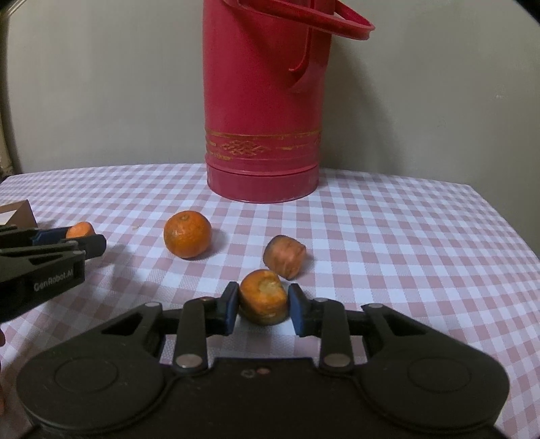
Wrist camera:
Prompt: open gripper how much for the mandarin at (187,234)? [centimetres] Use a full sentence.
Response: The width across the mandarin at (187,234) works out to 4.2 centimetres.

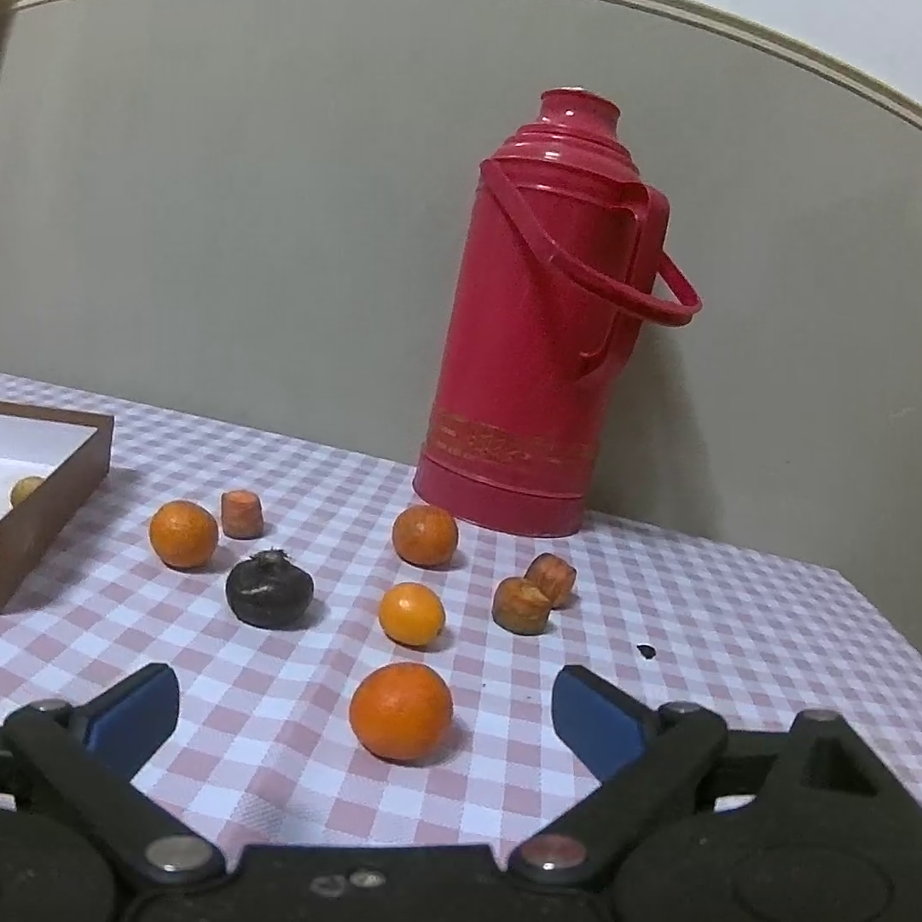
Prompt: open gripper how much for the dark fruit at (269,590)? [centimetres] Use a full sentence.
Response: The width across the dark fruit at (269,590) works out to 4.3 centimetres.

